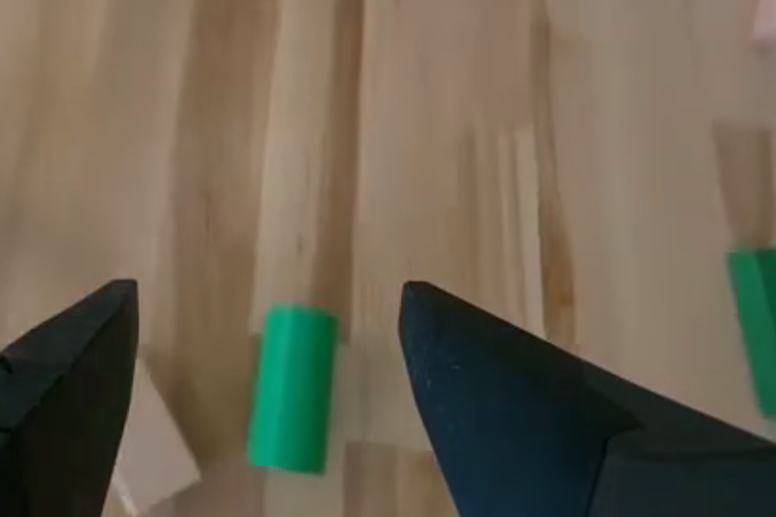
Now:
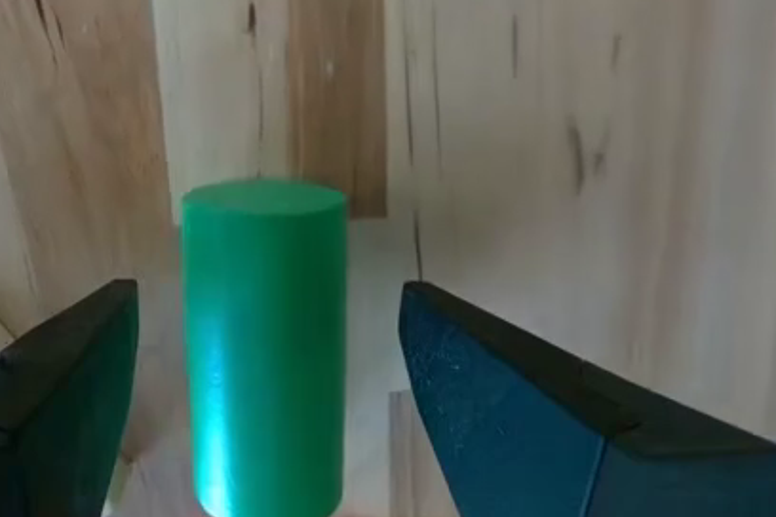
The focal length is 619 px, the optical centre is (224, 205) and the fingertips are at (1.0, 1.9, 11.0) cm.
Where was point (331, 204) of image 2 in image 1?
[330, 315]
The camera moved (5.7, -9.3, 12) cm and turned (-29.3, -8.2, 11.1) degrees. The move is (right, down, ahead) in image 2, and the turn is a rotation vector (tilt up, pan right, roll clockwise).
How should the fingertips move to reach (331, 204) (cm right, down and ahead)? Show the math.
Same point in image 1: (330, 315)
Lens distortion: small
With the camera's turn undone = (330, 315) rotated by (29.3, 8.2, -11.1) degrees = (422, -46)
Shift in y = -46 - 204 = -250 px
Pixels from centre = -46 - 205 = -251 px
Depth = (focal length * move down - pixels from centre * move ahead) / shift = (619 * (-9.3) - (-251) * 12) / (-250) = (-5756.7 - (-3012)) / (-250) = -2744.7 / (-250) = 11.0 cm
Right of the camera = (x - centre x) * depth / focal length = (331 - 224) * 11.0 / 619 = 1.9 cm
Down from the camera = (y - centre y) * depth / focal length = (204 - 205) * 11.0 / 619 = 0.0 cm
From the fingertips = (right, down, depth) - fingertips = (1.9, 0.0, 11.0) - (1.0, 1.9, 11.0) = (0.9, -1.9, 0.0) cm
Would closing now pinch that exact spot? maybe
